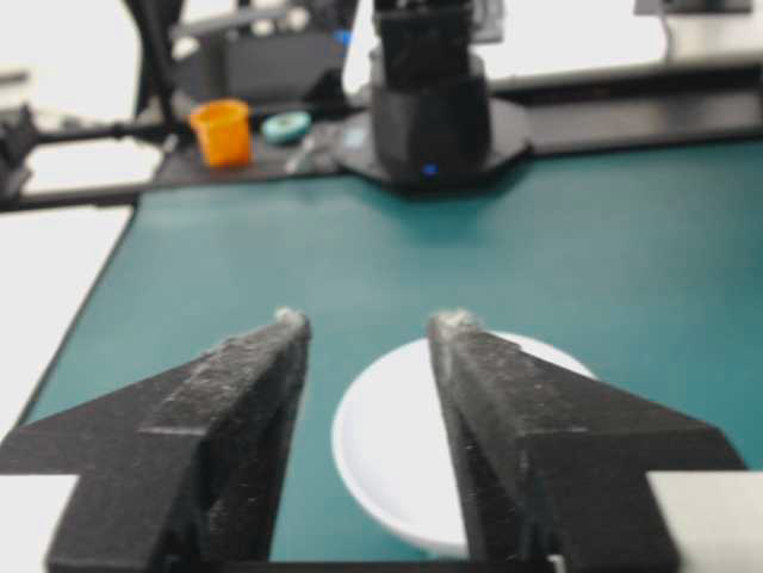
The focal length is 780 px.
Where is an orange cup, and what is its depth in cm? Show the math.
Pixel: (222, 130)
Opposite edges: (195, 135), (251, 132)
Span in the image = √((251 − 195)² + (135 − 132)²) = 56 px
Actual span ≈ 6.1 cm
Depth = focal length × actual span ÷ span in the image = 780 × 6.1 ÷ 56 = 85.0 cm
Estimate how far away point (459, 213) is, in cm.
74.0
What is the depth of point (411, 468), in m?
0.466
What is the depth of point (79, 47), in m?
2.721
